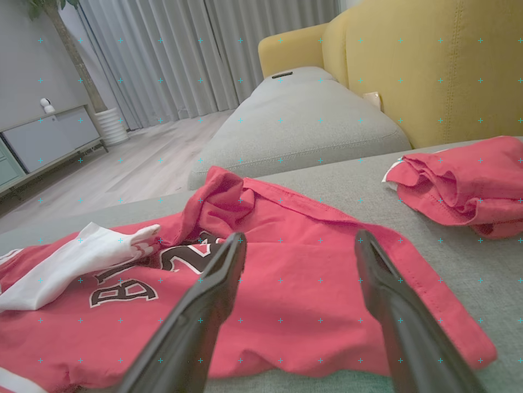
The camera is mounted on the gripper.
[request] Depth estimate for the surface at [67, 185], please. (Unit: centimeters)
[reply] ~222.8 cm
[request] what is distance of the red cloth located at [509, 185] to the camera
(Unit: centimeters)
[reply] ~16.6 cm
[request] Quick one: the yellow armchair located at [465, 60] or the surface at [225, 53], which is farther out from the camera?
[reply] the surface at [225, 53]
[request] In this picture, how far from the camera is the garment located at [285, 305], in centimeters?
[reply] ~16.4 cm
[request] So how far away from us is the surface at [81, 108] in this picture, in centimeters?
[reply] ~279.1 cm
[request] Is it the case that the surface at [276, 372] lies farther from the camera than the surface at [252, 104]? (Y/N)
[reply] N
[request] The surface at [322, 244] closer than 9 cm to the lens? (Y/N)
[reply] N
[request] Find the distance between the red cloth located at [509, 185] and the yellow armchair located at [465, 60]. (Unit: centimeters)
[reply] ~41.7 cm
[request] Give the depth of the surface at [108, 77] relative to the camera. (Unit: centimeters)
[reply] ~374.9 cm
